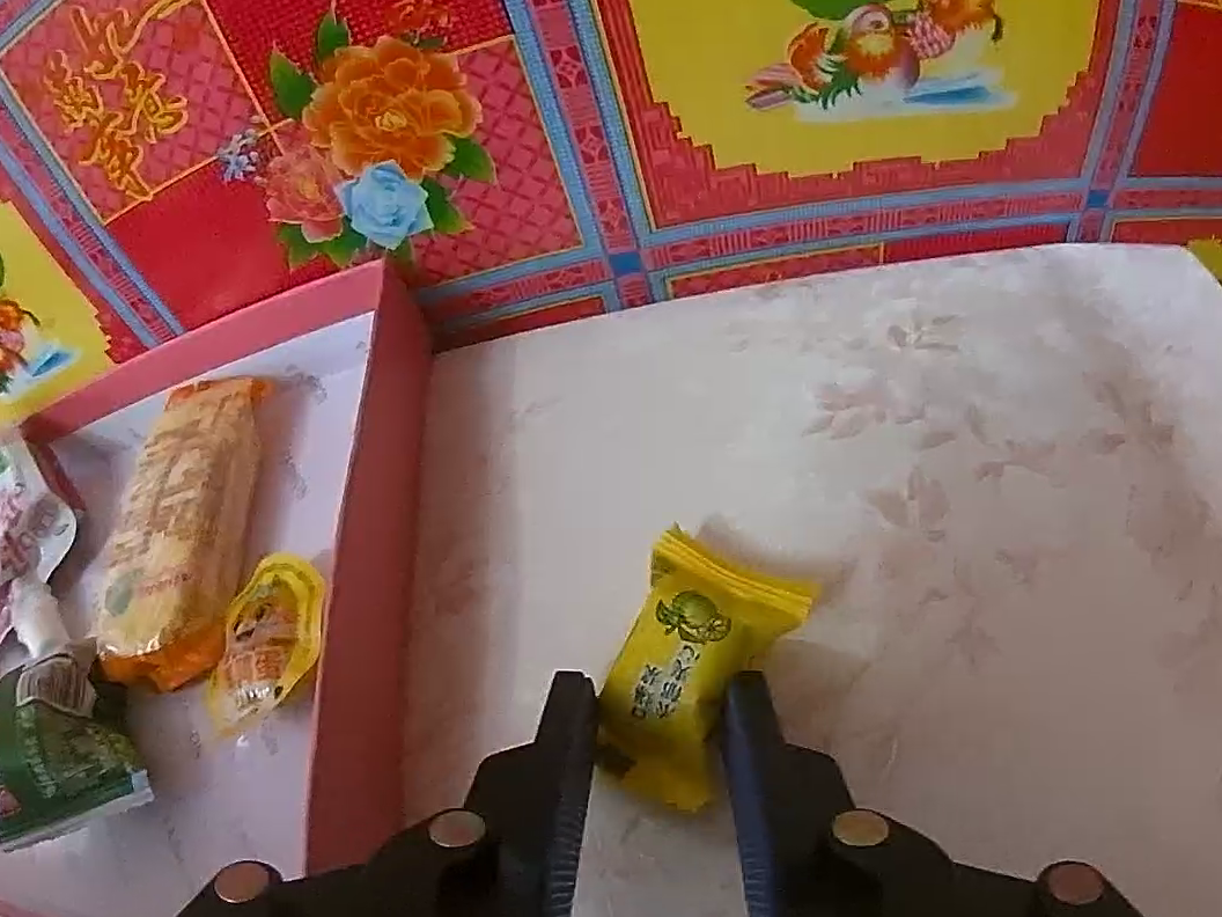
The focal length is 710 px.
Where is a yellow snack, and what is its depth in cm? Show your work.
Position in the image: (709, 620)
Edges: (642, 794), (737, 565)
Apparent span = √((737 − 642)² + (794 − 565)²) = 248 px
Real span ≈ 4.3 cm
Depth = focal length × real span ÷ apparent span = 710 × 4.3 ÷ 248 = 12.3 cm
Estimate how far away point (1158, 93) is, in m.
0.134
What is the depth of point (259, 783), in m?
0.131
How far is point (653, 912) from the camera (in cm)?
10.9
